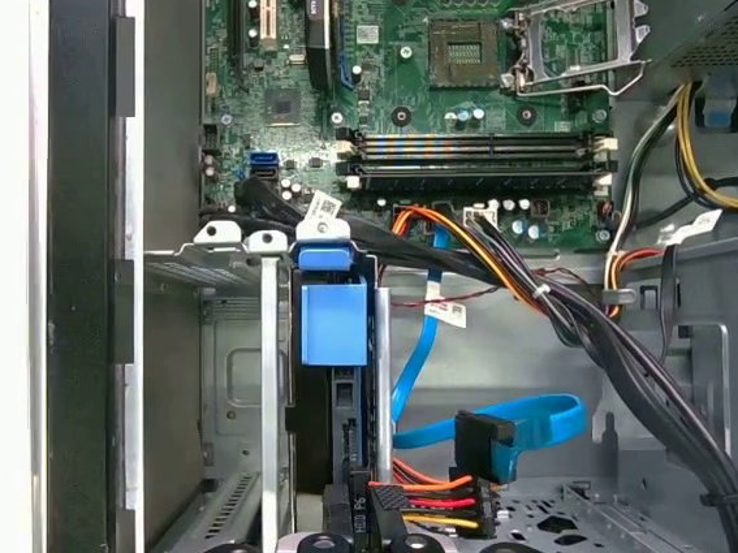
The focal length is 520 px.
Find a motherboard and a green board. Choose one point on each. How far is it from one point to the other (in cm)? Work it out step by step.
Motherboard: pixel (380, 102), depth ≈ 30.9 cm
Green board: pixel (384, 30), depth ≈ 31.1 cm
Gap across the image ≈ 4.5 cm
Depth gap = 31.1 - 30.9 = 0.2 cm
Straight-line distance = √(gap across the image² + depth gap²) = √(4.5² + 0.2²) = 4.5 cm
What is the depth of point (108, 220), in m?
0.15
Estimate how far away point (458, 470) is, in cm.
18.4
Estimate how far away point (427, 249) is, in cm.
24.6
